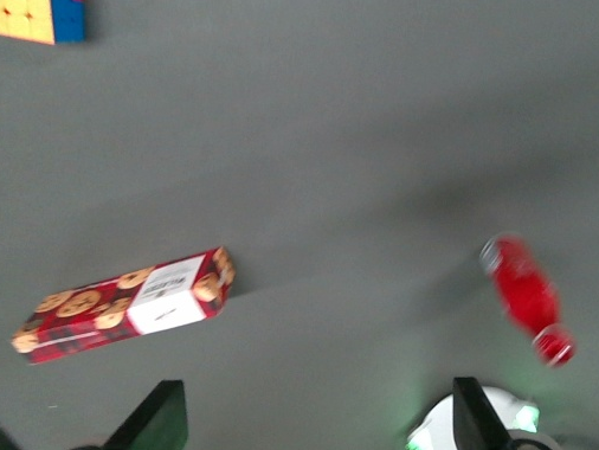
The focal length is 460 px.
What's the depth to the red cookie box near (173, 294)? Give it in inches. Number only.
19.1
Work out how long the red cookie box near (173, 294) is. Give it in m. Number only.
0.254
